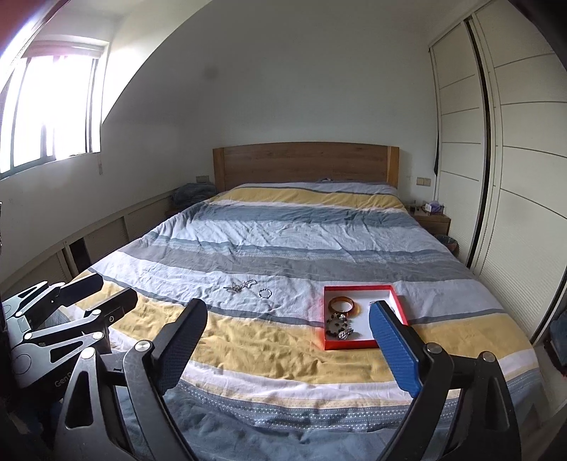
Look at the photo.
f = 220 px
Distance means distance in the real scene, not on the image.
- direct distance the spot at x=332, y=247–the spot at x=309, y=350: 0.562 meters
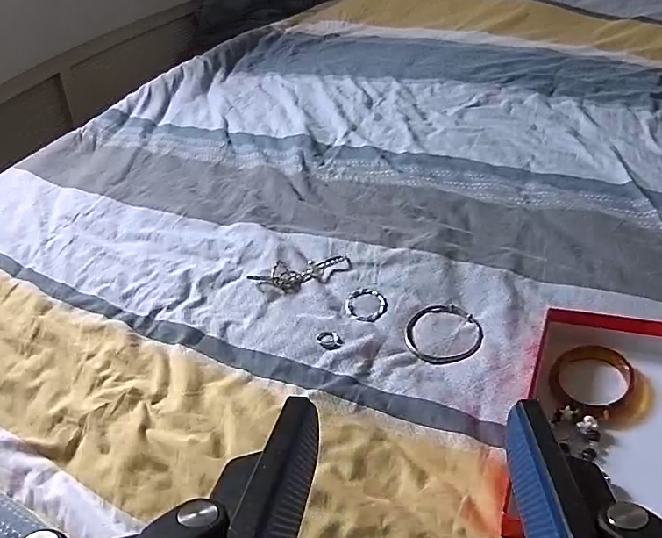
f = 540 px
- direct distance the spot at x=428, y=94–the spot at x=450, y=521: 0.852 meters
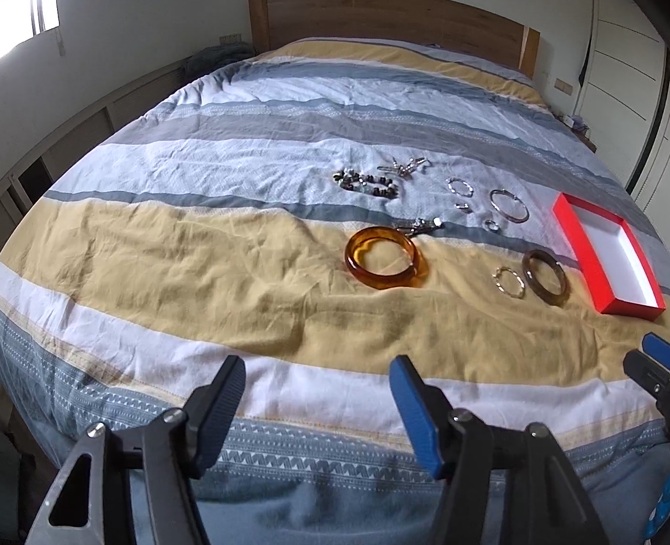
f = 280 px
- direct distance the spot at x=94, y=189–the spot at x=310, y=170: 0.402 meters
